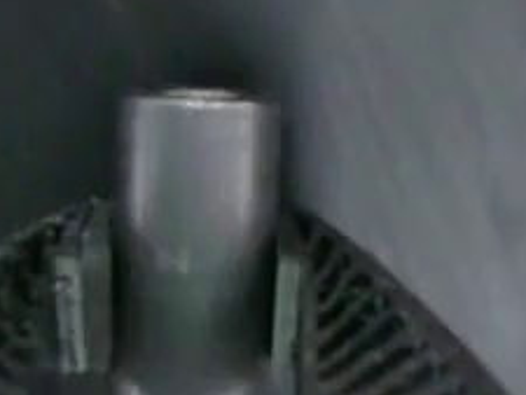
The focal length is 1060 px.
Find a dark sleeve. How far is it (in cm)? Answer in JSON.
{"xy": [195, 223], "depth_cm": 12.2}
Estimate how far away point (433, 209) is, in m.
0.145
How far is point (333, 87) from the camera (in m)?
0.141
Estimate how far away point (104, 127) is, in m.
0.146
